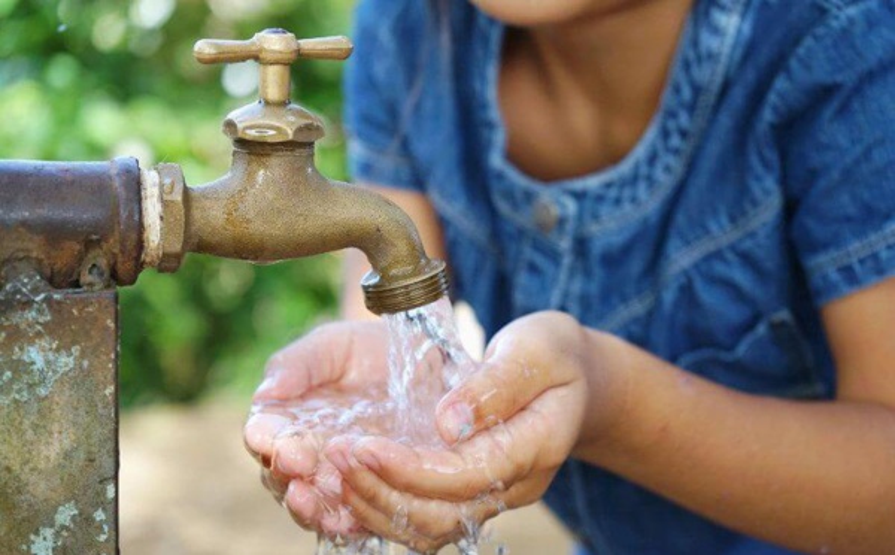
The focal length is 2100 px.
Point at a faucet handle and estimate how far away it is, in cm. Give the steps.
Location: (272, 82)
Edges: (269, 29), (275, 142)
Span in pixels = sqrt((275 - 269)^2 + (142 - 29)^2) = 113 px
Actual span: about 3.6 cm
Distance = focal length * actual span / span in pixels = 2100 * 3.6 / 113 = 66.9 cm
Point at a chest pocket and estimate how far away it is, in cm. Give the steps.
Location: (762, 361)
Edges: (676, 360), (815, 364)
Span in pixels = sqrt((815 - 676)^2 + (364 - 360)^2) = 139 px
Actual span: about 5.8 cm
Distance = focal length * actual span / span in pixels = 2100 * 5.8 / 139 = 87.6 cm
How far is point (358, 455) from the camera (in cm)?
67.7
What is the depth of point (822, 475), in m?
0.791
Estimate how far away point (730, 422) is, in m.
0.792
